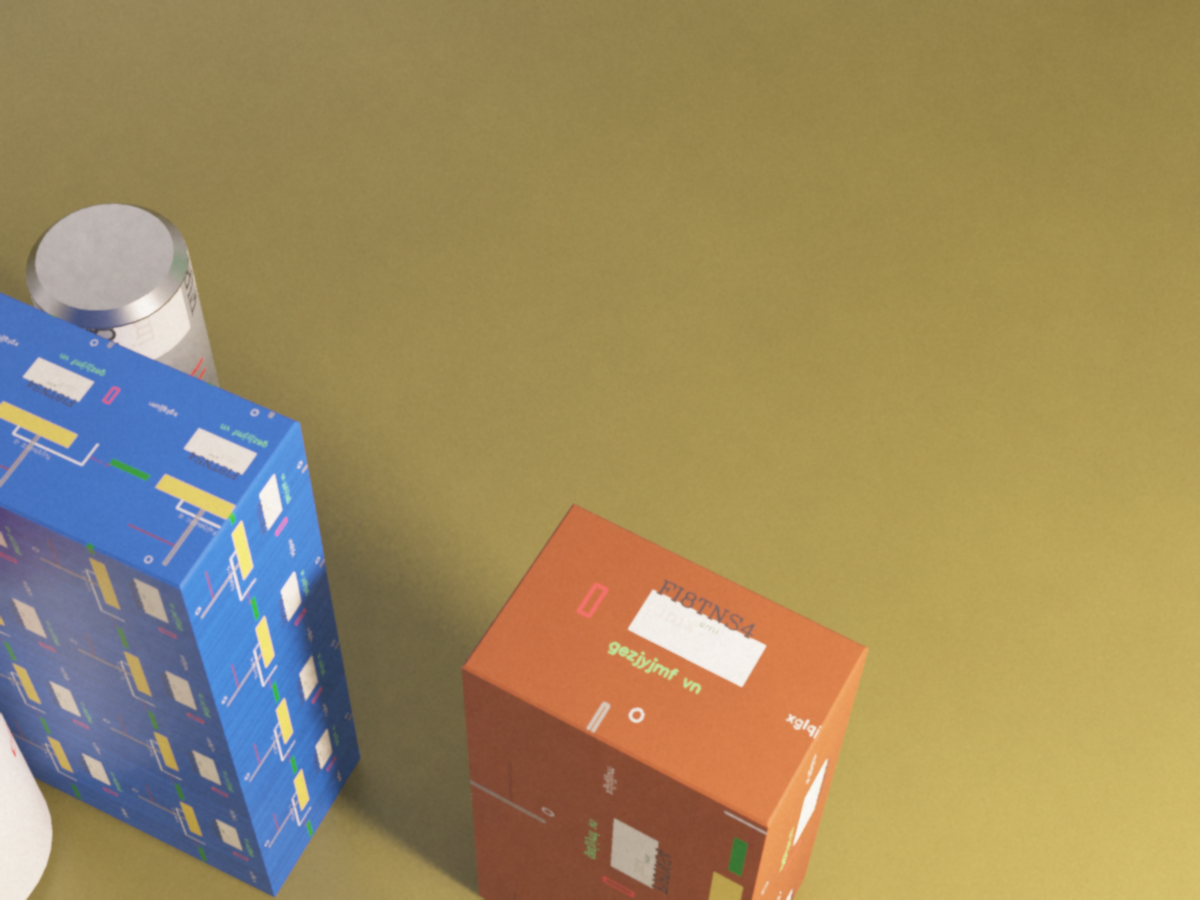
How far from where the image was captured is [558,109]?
88.5cm

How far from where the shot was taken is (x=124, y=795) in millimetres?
669

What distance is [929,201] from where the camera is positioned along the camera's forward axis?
0.860 metres

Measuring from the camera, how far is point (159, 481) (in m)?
0.524

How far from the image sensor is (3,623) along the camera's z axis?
0.591 m

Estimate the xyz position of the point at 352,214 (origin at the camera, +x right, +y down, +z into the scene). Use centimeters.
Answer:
(-10.4, -9.9, 84.9)

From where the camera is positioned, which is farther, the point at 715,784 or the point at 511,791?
the point at 511,791

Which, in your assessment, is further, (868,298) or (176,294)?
(868,298)

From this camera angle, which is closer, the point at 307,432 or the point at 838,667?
the point at 838,667

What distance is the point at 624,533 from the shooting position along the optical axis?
0.568m

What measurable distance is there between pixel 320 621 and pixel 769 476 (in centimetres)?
22.8

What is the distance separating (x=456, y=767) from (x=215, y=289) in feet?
0.780

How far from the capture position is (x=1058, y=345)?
0.819m

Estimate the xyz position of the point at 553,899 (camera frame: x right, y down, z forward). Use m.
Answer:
(-0.015, 0.144, 0.647)

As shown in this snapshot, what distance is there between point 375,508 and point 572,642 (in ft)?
0.772

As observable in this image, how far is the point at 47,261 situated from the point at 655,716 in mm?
268

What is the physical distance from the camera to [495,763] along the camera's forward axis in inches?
23.00
